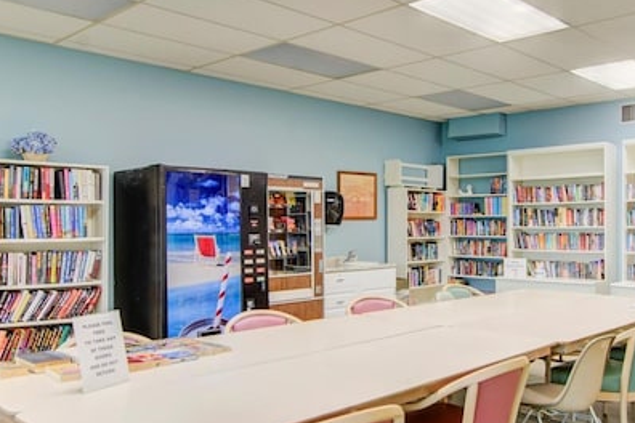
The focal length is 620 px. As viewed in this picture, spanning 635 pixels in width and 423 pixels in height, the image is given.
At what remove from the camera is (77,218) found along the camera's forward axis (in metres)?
4.82

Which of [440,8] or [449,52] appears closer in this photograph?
[440,8]

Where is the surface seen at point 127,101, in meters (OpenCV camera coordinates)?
(-1.63, -0.95, 5.37)

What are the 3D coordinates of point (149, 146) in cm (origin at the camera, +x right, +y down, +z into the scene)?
(-148, -58, 552)

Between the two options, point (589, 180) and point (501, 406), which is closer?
point (501, 406)

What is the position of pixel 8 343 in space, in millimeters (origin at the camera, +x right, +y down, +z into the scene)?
(-2185, 938, 4488)

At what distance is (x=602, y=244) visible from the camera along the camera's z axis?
277 inches

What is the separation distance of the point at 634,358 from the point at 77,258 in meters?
3.92

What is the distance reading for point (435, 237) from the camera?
319 inches

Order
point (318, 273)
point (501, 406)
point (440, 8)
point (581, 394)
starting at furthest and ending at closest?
point (318, 273) → point (440, 8) → point (581, 394) → point (501, 406)

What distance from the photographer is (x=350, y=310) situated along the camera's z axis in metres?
4.45

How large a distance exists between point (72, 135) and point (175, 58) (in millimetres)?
1057

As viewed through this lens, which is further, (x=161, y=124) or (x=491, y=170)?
(x=491, y=170)

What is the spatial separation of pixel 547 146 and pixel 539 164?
277 mm

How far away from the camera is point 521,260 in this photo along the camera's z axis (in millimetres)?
7271

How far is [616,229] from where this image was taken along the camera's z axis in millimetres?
6917

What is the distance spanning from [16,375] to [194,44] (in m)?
3.06

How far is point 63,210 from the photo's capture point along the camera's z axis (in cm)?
475

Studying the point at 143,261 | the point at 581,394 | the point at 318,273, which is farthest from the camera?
the point at 318,273

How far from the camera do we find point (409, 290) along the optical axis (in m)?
7.64

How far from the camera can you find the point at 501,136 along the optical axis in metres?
8.07

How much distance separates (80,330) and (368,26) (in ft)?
9.84

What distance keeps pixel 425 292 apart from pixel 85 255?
451cm
